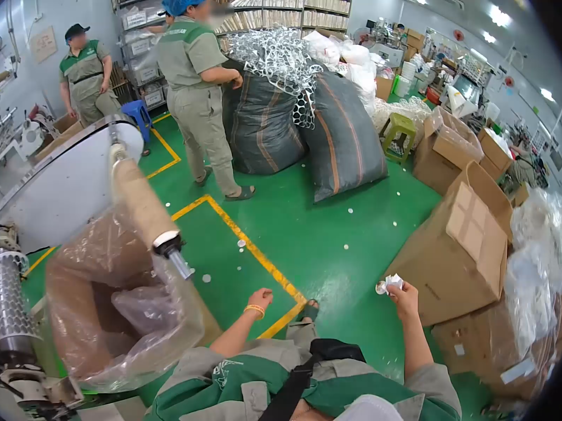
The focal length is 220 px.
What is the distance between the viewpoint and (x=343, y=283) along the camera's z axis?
137.2 cm

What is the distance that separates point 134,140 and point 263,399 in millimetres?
890

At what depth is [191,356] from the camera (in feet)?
0.992

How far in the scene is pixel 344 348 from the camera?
34.2 centimetres

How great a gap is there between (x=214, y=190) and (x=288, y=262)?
0.853 meters

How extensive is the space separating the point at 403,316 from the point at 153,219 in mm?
632

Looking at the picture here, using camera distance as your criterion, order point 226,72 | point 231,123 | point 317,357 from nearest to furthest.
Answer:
point 317,357
point 226,72
point 231,123

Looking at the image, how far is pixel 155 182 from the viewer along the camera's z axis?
66.59 inches

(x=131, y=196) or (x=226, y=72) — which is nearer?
(x=131, y=196)

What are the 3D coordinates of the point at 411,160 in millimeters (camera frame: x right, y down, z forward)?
(1631, -609, 2283)

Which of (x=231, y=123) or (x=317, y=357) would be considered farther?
(x=231, y=123)

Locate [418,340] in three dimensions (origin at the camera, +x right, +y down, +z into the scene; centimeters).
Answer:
(30.5, 27.7, 33.4)

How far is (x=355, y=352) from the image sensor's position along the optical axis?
0.344m

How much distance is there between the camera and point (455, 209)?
0.893 metres

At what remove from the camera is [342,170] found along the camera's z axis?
1.512 metres

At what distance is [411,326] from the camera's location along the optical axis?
1.208ft

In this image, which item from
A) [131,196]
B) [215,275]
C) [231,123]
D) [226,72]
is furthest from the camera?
[231,123]

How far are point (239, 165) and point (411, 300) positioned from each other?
1628mm

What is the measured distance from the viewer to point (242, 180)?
1.749 meters

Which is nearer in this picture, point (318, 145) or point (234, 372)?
point (234, 372)

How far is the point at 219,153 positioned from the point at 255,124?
1.233ft

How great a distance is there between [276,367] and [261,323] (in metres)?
1.087

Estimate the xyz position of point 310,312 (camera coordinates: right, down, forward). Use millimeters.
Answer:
(184, 595, 1168)
